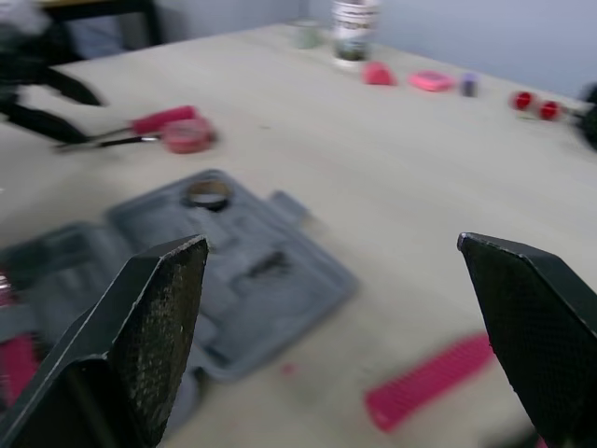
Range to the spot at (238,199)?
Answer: 0.341 meters
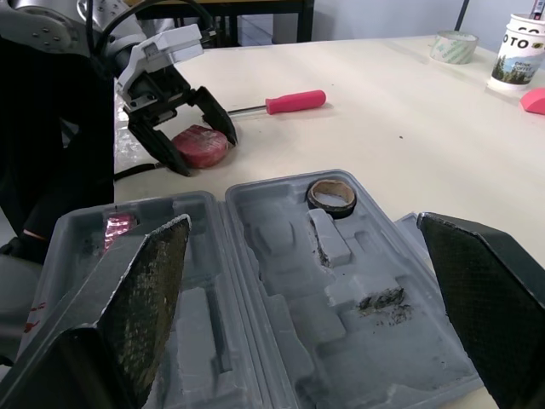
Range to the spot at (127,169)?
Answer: 0.337 meters
